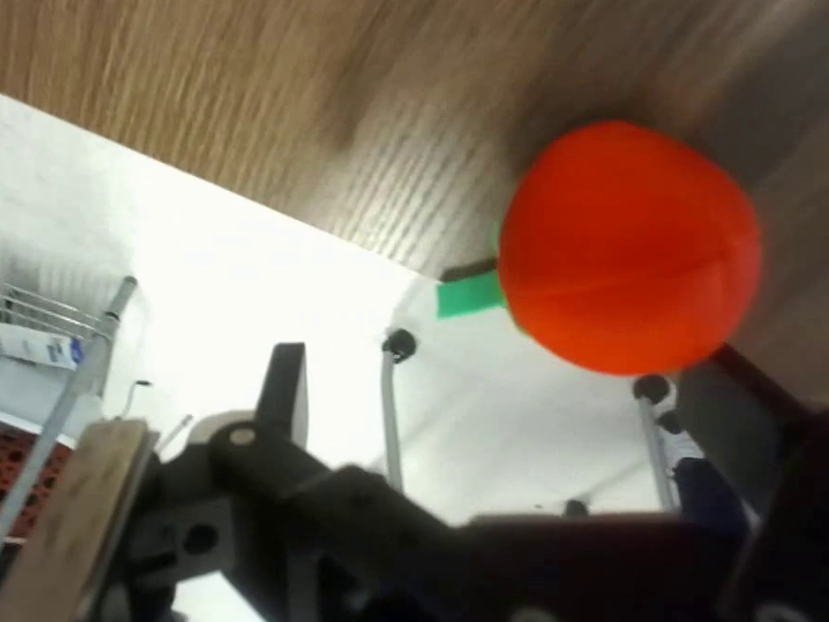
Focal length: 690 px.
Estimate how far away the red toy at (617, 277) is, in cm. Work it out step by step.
Actual size ≈ 4.7 cm
Opposite edges: (574, 364), (683, 146)
Size in the image = √((683 - 574)² + (364 - 146)²) = 244 px
Distance from the camera = focal length · actual size / size in the image = 690 · 4.7 / 244 = 13.3 cm
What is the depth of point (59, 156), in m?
1.034
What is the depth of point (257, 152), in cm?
16.8
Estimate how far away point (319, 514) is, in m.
0.090
